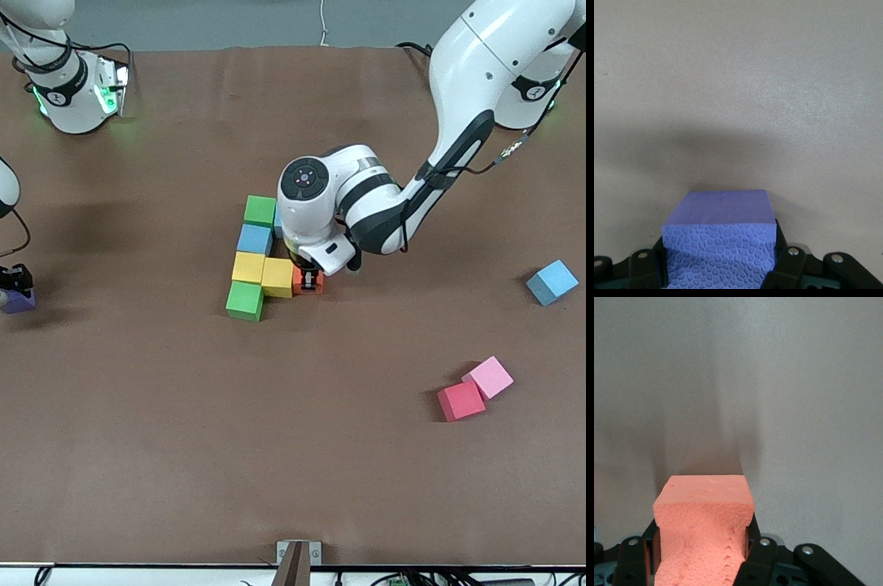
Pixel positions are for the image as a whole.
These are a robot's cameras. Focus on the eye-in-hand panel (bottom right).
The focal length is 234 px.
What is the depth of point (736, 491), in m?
0.147
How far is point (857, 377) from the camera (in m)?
0.180
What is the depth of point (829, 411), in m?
0.183
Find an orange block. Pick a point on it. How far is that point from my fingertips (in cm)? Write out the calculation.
Where the fingertips would meet: at (705, 532), depth ≈ 16.4 cm
Orange block: at (703, 526), depth ≈ 13.2 cm
Forward = object depth − fingertip depth = 13.2 − 16.4 = -3.2 cm
Right of the fingertips ≈ 0.1 cm
Down from the fingertips ≈ -1.5 cm
Total distance = √(forward² + right² + down²) = √((-3.2)² + 0.1² + (-1.5)²) = 3.5 cm
